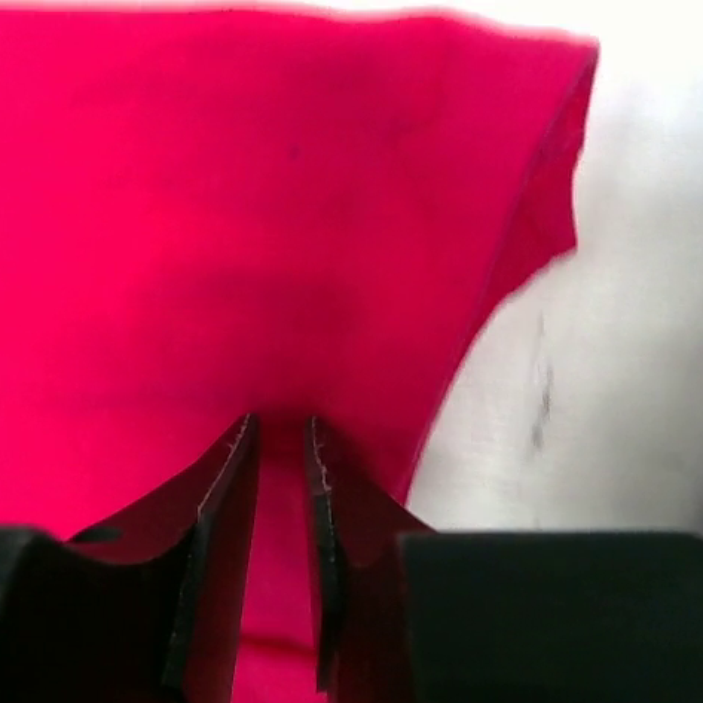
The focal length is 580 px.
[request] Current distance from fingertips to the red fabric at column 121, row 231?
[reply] 6.4cm.
